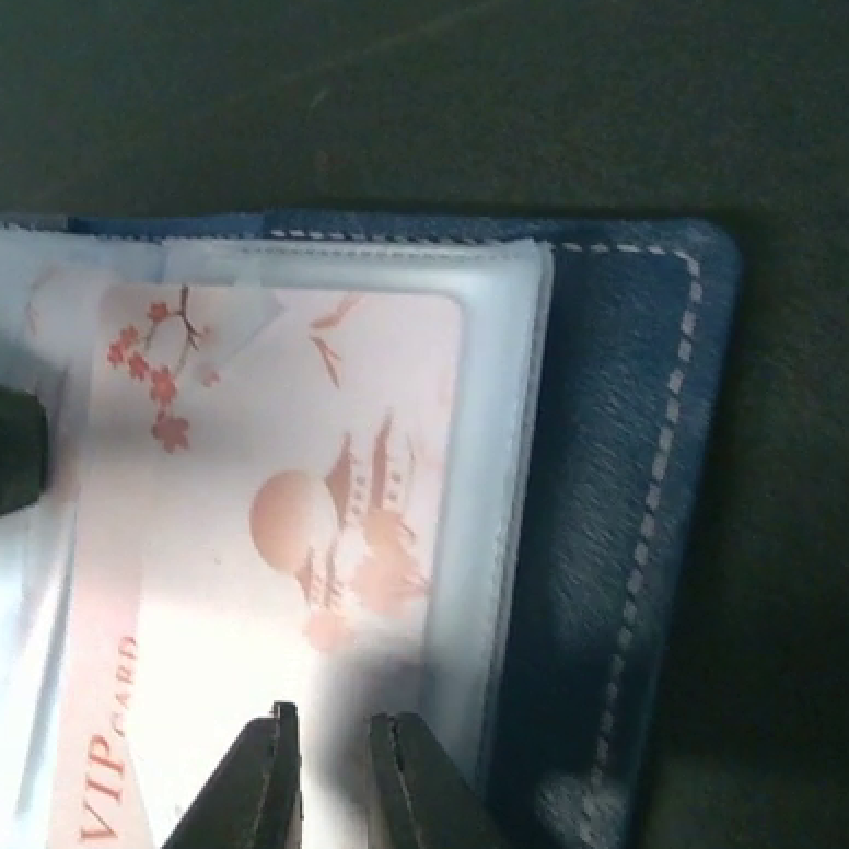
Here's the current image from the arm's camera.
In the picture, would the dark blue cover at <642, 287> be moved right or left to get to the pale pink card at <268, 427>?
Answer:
Left.
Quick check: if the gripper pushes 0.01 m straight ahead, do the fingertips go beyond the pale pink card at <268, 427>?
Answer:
No.
